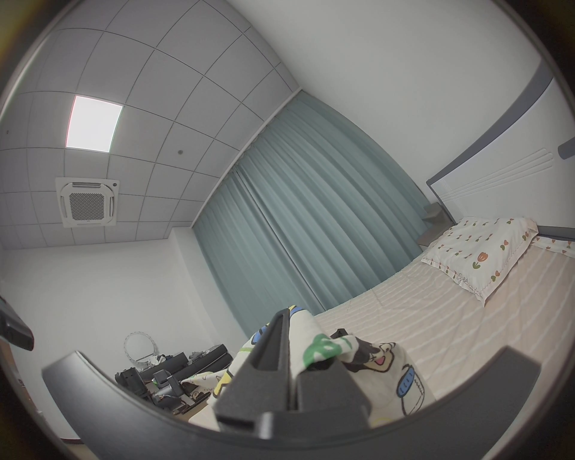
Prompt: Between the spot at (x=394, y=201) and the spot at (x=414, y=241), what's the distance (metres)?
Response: ~0.456 metres

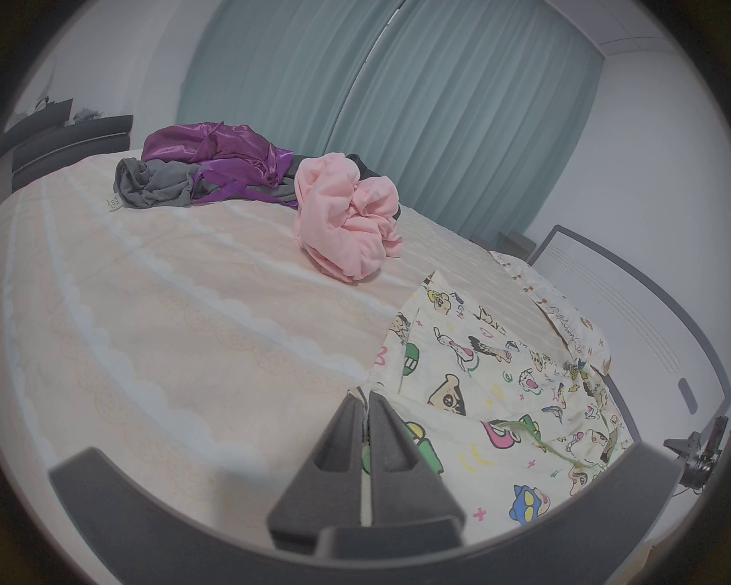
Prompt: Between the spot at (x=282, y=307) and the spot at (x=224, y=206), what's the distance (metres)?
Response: ~0.211 metres

